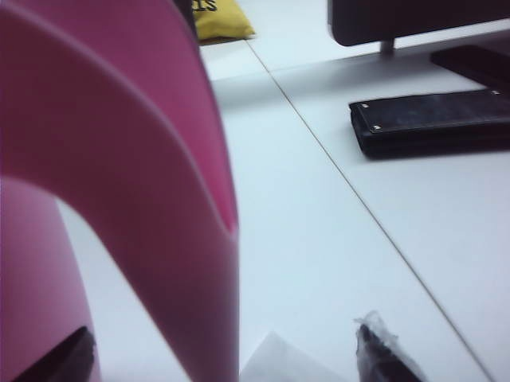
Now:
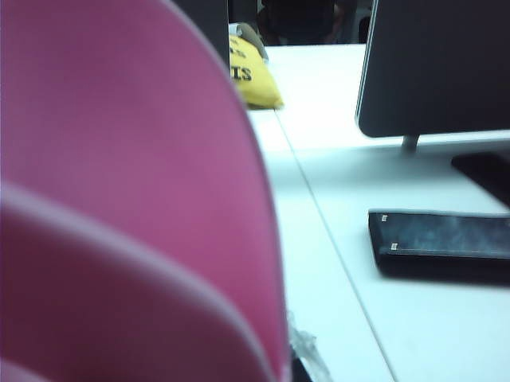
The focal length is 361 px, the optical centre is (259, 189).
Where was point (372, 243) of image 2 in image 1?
[355, 133]
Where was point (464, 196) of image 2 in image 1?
[445, 84]
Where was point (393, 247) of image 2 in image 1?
[376, 128]
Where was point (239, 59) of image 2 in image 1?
out of view
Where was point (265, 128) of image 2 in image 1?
[237, 56]
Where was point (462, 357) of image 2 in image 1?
[455, 211]
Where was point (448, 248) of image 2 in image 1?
[431, 120]
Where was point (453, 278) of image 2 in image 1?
[440, 151]
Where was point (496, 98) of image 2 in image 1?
out of view
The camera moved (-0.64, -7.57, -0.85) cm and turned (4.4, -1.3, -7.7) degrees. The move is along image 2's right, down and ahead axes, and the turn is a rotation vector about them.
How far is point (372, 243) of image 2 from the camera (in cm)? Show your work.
Same point in image 1: (355, 133)
Lens distortion: small
Without the rotation = (355, 133) rotated by (-4.4, 1.3, 7.7) degrees = (368, 175)
Disparity in y = 175 − 243 = -68 px
Pixels from centre = 175 − 189 = -14 px
Depth = (focal length × move down − pixels from centre × move ahead) / disparity = (361 × (-7.57) − (-14) × (-0.85)) / (-68) = (-2732.77 − 11.9) / (-68) = -2744.67 / (-68) = 40.4 cm
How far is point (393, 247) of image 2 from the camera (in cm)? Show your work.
Same point in image 1: (376, 128)
Lens distortion: small
Without the rotation = (376, 128) rotated by (-4.4, 1.3, 7.7) degrees = (389, 172)
Disparity in y = 172 − 247 = -75 px
Pixels from centre = 172 − 189 = -17 px
Depth = (focal length × move down − pixels from centre × move ahead) / disparity = (361 × (-7.57) − (-17) × (-0.85)) / (-75) = (-2732.77 − 14.45) / (-75) = -2747.22 / (-75) = 36.6 cm
